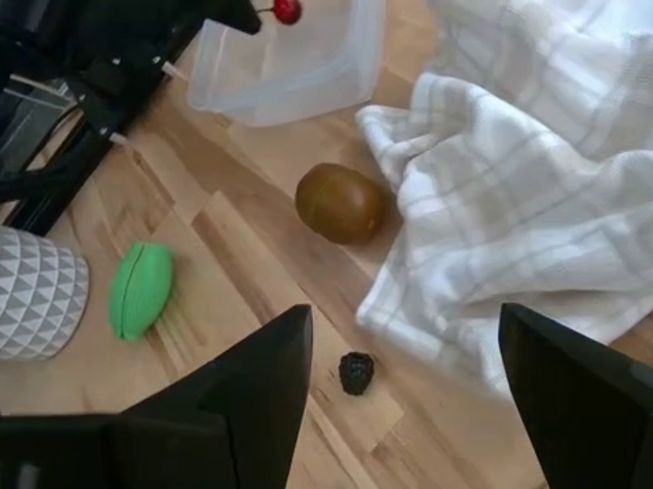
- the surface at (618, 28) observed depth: 223 mm
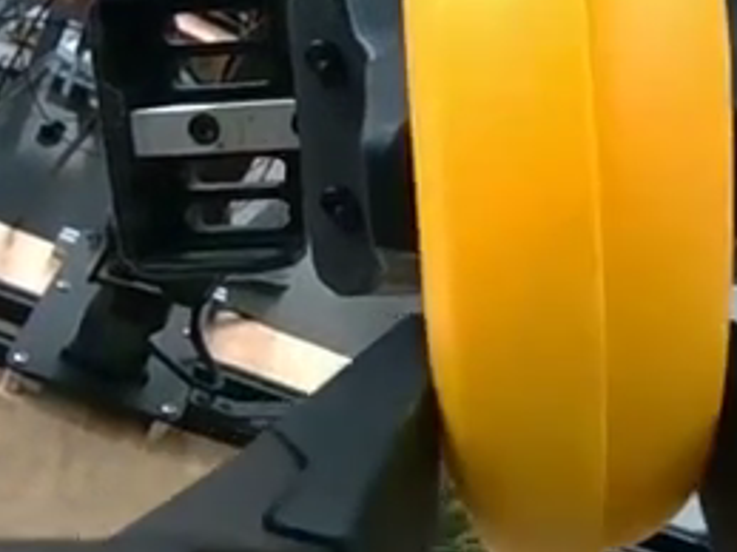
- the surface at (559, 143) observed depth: 74 mm
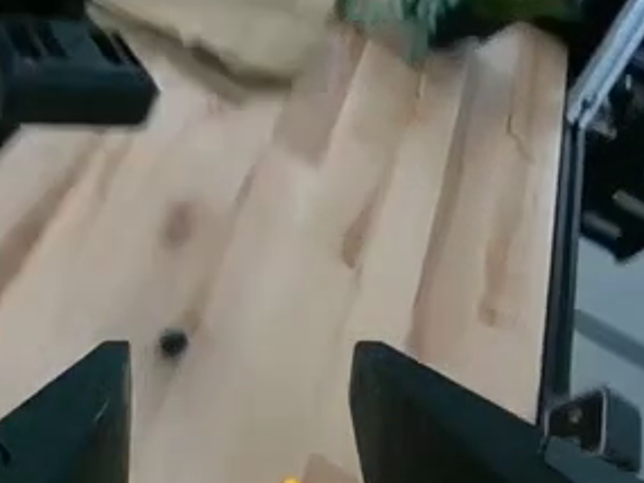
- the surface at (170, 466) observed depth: 365 mm
